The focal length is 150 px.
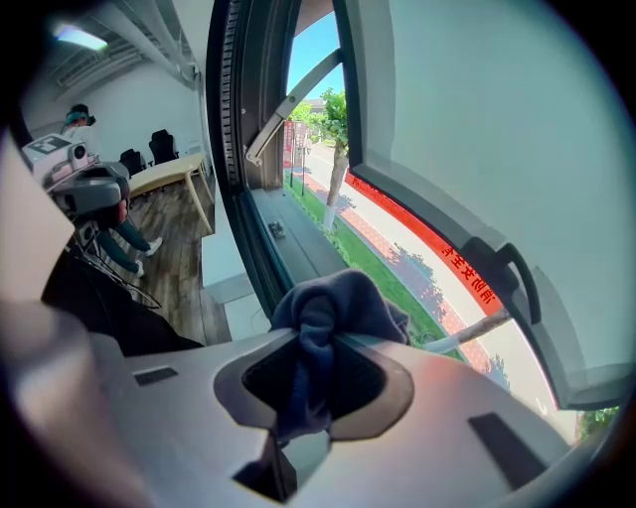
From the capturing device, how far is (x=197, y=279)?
1.10 m

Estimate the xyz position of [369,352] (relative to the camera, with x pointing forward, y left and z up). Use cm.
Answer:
(6.6, -2.5, -4.9)

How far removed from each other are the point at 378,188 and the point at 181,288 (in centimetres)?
158.5

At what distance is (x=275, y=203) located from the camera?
12.12 inches

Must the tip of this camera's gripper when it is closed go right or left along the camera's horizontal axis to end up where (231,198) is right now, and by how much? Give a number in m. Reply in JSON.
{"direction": "left", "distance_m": 0.190}

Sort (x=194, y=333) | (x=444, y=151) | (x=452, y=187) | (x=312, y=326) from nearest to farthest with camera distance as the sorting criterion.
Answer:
(x=312, y=326) → (x=444, y=151) → (x=452, y=187) → (x=194, y=333)

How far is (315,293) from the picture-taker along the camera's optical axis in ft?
0.33

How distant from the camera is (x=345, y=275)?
0.340 ft

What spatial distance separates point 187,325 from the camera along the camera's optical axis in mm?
859

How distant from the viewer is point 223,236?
982mm

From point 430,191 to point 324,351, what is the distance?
1.082 ft

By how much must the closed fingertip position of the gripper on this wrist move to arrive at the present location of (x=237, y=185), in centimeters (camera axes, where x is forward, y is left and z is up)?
(16.9, 16.6, 20.2)

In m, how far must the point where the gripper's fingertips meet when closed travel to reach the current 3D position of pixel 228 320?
1.07

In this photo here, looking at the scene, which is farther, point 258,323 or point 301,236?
point 258,323

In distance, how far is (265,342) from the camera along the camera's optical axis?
0.07 m

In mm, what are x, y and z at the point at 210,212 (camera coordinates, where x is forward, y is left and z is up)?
(1662, 1414, 556)

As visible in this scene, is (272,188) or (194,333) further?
(194,333)

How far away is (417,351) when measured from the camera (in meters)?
0.06

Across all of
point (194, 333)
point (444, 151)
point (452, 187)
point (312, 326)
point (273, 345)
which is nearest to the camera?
point (273, 345)

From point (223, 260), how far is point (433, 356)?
105.0cm

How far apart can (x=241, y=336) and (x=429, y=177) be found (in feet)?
3.80

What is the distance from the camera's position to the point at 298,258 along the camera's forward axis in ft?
0.66

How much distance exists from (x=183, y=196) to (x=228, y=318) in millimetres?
2413

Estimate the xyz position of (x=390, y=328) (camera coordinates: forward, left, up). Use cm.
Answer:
(9.3, -4.9, -5.1)

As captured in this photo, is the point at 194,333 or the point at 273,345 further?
the point at 194,333

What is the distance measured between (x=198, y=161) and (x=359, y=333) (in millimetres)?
1801

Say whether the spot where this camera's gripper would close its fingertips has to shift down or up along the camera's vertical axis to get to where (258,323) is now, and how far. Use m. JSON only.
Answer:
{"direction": "down", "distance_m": 0.394}
